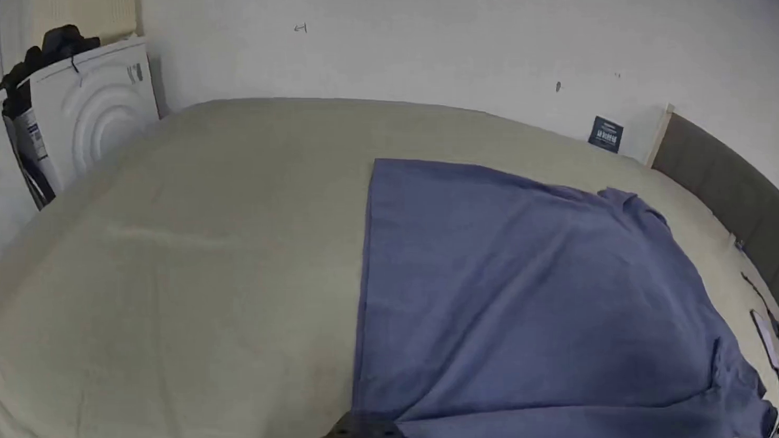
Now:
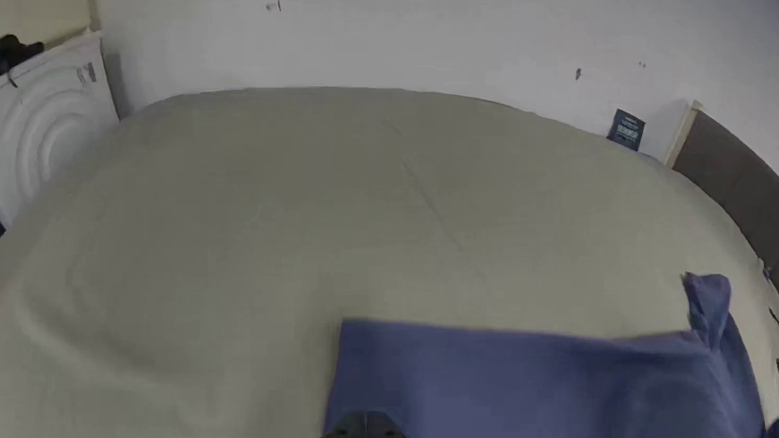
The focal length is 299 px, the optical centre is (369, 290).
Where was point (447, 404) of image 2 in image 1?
[436, 251]
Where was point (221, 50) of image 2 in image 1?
[253, 63]
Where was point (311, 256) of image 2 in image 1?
[348, 187]
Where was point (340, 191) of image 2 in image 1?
[363, 158]
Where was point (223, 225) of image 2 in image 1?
[284, 172]
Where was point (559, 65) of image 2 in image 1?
[539, 78]
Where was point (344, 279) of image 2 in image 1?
[370, 197]
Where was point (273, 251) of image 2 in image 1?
[322, 184]
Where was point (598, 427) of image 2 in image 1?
[546, 281]
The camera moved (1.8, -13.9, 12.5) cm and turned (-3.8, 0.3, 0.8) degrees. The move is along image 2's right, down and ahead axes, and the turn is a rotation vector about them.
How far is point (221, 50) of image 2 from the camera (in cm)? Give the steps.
In image 1: (253, 63)
Lens distortion: too large to triangulate
Depth by eye ≈ 67.3 cm
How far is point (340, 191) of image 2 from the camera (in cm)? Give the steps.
In image 1: (363, 158)
Lens distortion: too large to triangulate
Depth by eye ≈ 33.2 cm
